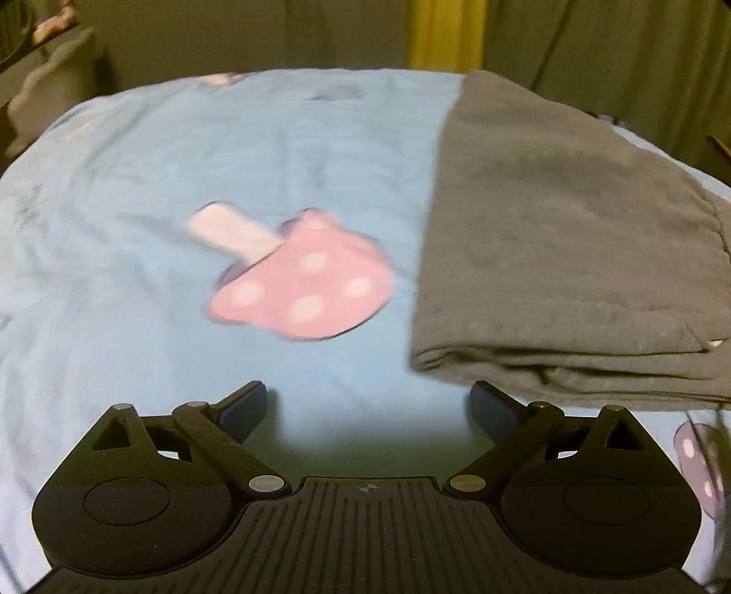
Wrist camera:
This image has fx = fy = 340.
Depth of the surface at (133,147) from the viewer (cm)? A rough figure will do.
30 cm
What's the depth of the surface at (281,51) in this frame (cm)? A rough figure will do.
93 cm
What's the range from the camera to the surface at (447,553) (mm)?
42 mm
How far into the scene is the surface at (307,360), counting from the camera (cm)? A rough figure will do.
17 cm
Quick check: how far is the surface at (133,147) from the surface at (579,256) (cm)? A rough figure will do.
45 cm
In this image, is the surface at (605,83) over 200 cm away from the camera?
no
